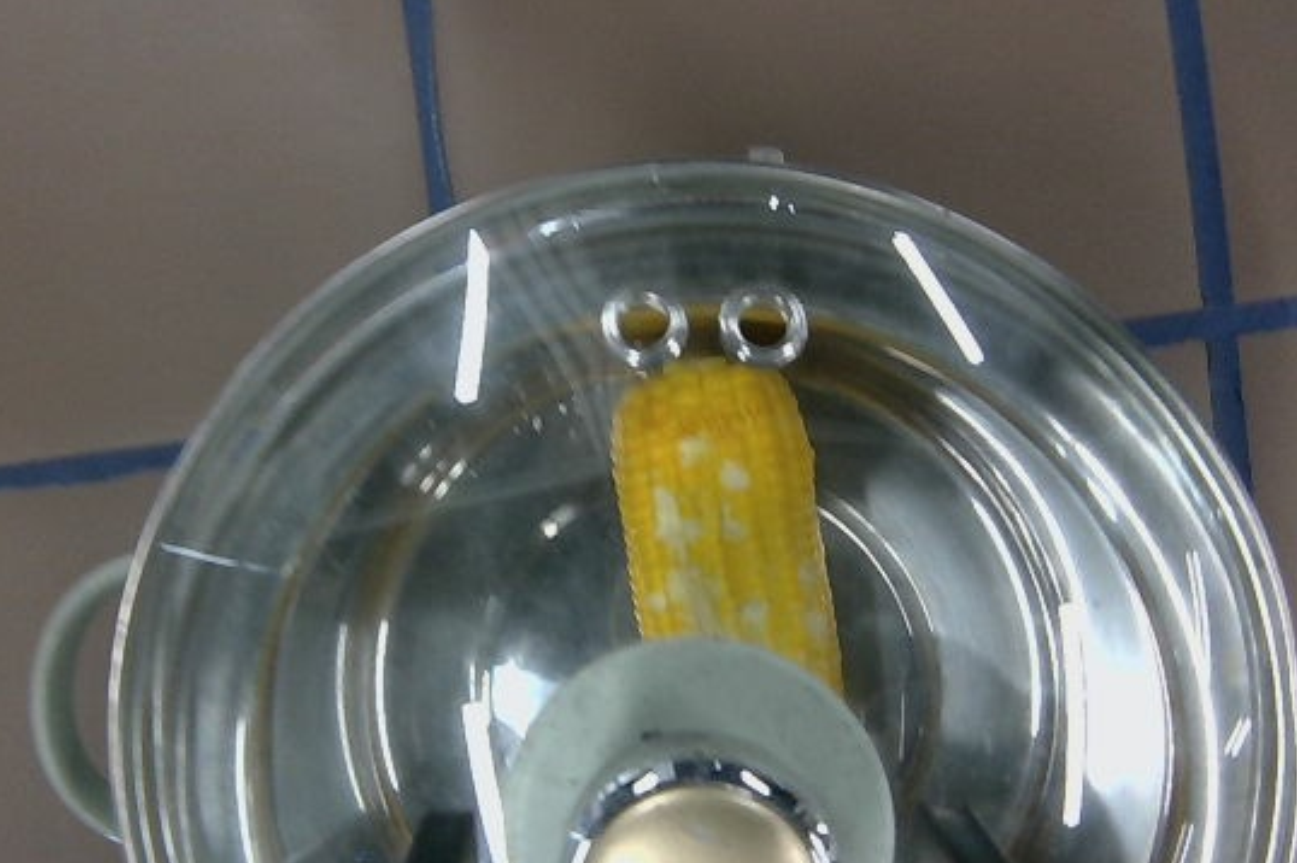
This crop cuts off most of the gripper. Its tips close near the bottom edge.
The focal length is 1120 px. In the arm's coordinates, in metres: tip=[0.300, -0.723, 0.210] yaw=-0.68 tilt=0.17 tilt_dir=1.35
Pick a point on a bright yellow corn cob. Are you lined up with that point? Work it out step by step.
Bright yellow corn cob: pixel (709, 444)
Spot straight below the gripper: (693, 837)
Error right in the picture ≈ 0.005 m
Error up in the picture ≈ 0.066 m
Picture right, in the arm's axes = (cos(yaw), sin(yaw)) = (cos(-0.68), sin(-0.68)) = (0.778, -0.629)
Picture up, in the arm's axes = (-sin(yaw), cos(yaw)) = (0.629, 0.778)
Move = error right × picture right + error up × picture up = 0.005 × (0.778, -0.629) + 0.066 × (0.629, 0.778) = (0.045, 0.048) m
Target = tip + move = (0.300, -0.723) + (0.045, 0.048) = (0.345, -0.675) m
Length of the move = √(0.045² + 0.048²) = 0.066 m
Lined up (within 0.02 m)? 0.066 ≥ 0.02, so no
